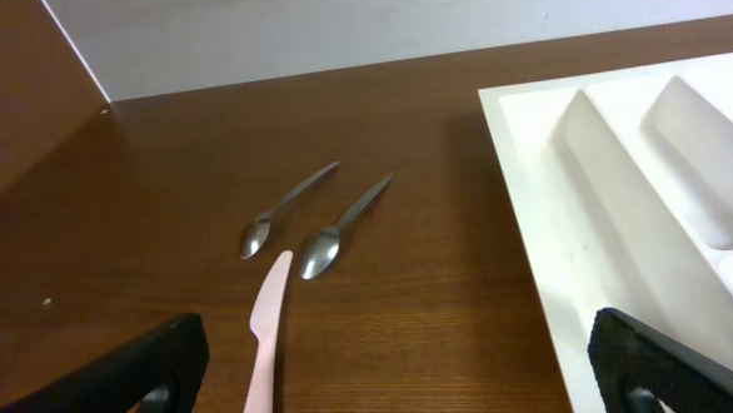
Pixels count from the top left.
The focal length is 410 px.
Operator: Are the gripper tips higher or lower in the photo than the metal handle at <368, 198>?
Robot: In the photo, the gripper tips appear lower than the metal handle at <368, 198>.
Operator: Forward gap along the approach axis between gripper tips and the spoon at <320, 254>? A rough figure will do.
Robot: The spoon at <320, 254> lies ahead of the gripper tips, along the gripper axis, by 20 cm.
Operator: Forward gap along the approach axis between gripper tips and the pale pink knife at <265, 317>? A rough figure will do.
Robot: The pale pink knife at <265, 317> lies ahead of the gripper tips, along the gripper axis, by 15 cm.
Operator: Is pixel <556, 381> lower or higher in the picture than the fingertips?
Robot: Pixel <556, 381> is lower in the picture.
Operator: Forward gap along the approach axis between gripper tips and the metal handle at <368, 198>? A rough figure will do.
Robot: The metal handle at <368, 198> lies ahead of the gripper tips, along the gripper axis, by 26 cm.
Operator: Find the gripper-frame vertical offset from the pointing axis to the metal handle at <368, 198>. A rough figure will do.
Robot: The up/down move of the end effector in its own frame that lines it up with the metal handle at <368, 198> is 10 cm down.
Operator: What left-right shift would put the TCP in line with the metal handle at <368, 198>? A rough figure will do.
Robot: The side offset from the fingertips to the metal handle at <368, 198> works out to 3 cm to the left.
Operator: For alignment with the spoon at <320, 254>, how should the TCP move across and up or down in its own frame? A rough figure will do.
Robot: To center the spoon at <320, 254> on the tool axis, the gripper moves 6 cm to the left and 12 cm down.
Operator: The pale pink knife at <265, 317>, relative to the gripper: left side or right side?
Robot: To reach the pale pink knife at <265, 317>, the hand has to go left.
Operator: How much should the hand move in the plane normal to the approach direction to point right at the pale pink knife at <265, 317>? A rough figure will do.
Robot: The sideways and vertical offset from the gripper's axis to the pale pink knife at <265, 317> is 10 cm to the left and 14 cm down.
